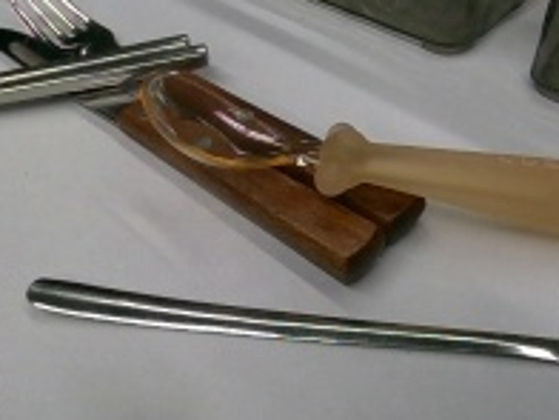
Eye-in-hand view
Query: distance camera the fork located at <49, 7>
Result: roughly 267mm
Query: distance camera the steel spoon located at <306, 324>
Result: roughly 151mm
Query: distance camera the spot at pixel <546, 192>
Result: roughly 153mm
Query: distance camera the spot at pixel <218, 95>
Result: roughly 189mm
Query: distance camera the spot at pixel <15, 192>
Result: roughly 189mm
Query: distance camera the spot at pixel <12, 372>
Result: roughly 146mm
